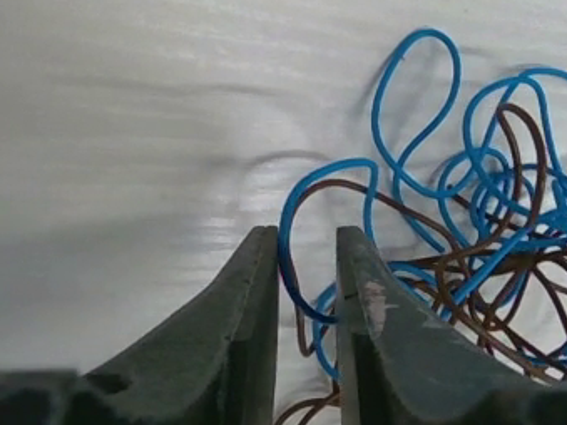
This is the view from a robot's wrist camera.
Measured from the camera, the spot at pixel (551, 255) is 0.210 metres away.
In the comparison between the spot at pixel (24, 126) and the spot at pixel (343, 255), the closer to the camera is the spot at pixel (343, 255).
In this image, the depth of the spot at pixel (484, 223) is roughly 0.205 metres.
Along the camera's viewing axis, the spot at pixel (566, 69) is 0.206 metres out.
